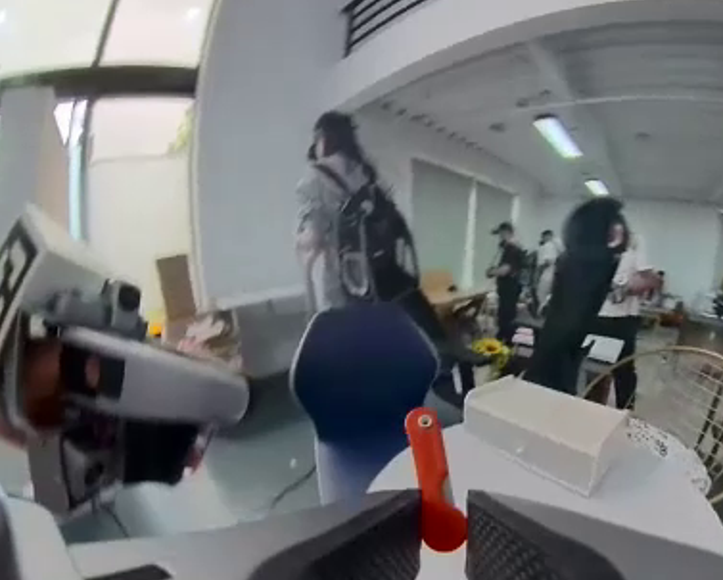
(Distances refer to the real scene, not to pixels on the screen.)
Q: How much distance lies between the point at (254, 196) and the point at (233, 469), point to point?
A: 216 cm.
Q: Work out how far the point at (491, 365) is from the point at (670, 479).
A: 79 cm.
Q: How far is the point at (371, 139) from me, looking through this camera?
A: 333 cm.
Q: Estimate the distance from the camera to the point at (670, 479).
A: 20 cm.
